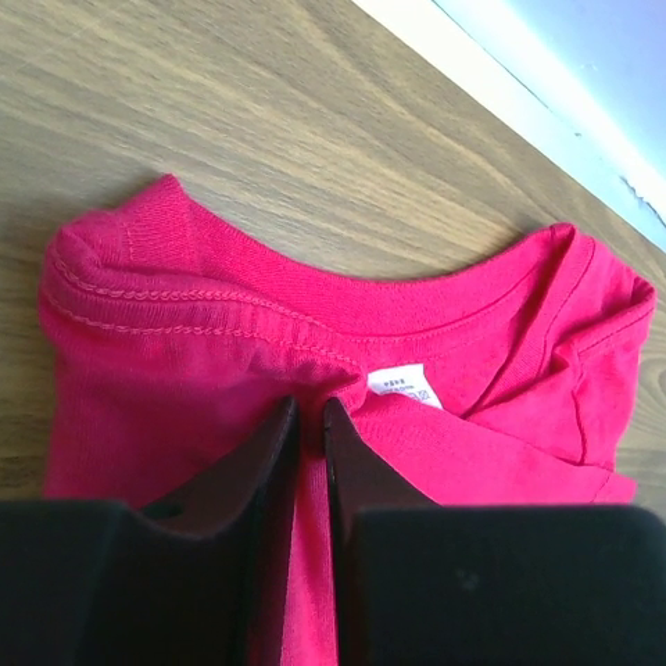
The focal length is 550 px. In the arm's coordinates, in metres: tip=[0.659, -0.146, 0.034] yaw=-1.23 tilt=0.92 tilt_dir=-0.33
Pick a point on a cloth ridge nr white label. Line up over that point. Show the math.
Cloth ridge nr white label: pixel (405, 380)
Where the gripper would land: (307, 408)
Offset right in the image ≈ 0.041 m
Offset up in the image ≈ -0.001 m
Image right, in the arm's axes = (cos(yaw), sin(yaw)) = (cos(-1.23), sin(-1.23)) = (0.334, -0.942)
Image up, in the arm's axes = (-sin(yaw), cos(yaw)) = (0.942, 0.334)
Move = offset right × image right + offset up × image up = 0.041 × (0.334, -0.942) + (-0.001) × (0.942, 0.334) = (0.013, -0.039) m
Target = tip + move = (0.659, -0.146) + (0.013, -0.039) = (0.672, -0.185) m
Distance to move = √(0.013² + (-0.039)²) = 0.041 m
Lined up before the move (within 0.02 m)? 0.041 ≥ 0.02, so no
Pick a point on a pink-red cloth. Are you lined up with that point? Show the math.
Pink-red cloth: pixel (181, 325)
Where the gripper would land: (307, 408)
Offset right in the image ≈ -0.037 m
Offset up in the image ≈ 0.028 m
Image right, in the arm's axes = (cos(yaw), sin(yaw)) = (cos(-1.23), sin(-1.23)) = (0.334, -0.942)
Image up, in the arm's axes = (-sin(yaw), cos(yaw)) = (0.942, 0.334)
Move = offset right × image right + offset up × image up = -0.037 × (0.334, -0.942) + 0.028 × (0.942, 0.334) = (0.014, 0.044) m
Target = tip + move = (0.659, -0.146) + (0.014, 0.044) = (0.673, -0.102) m
Distance to move = √(0.014² + 0.044²) = 0.046 m
Lined up (within 0.02 m)? 0.046 ≥ 0.02, so no
